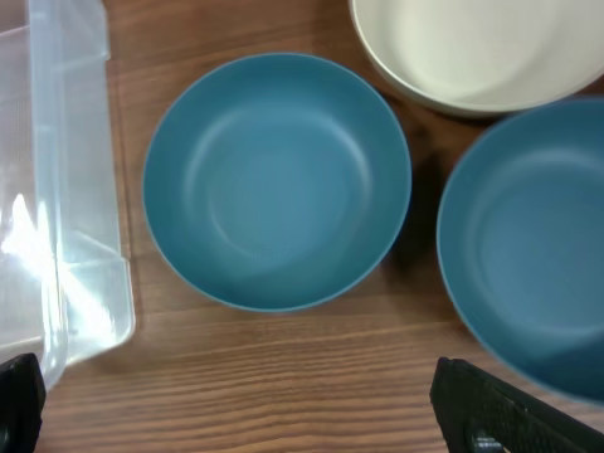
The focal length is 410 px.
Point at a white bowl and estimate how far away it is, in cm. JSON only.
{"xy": [485, 57], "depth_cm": 34.4}
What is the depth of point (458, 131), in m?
0.335
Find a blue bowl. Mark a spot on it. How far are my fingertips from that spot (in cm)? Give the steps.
Where the fingertips would meet: at (247, 375), depth ≈ 9.5 cm
Blue bowl: at (278, 178), depth ≈ 35.2 cm
Forward = object depth − fingertip depth = 35.2 − 9.5 = 25.7 cm
Right of the fingertips ≈ 2.7 cm
Down from the fingertips ≈ -7.5 cm
Total distance = √(forward² + right² + down²) = √(25.7² + 2.7² + (-7.5)²) = 26.9 cm
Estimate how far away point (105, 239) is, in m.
0.352
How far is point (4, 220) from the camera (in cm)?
39.0
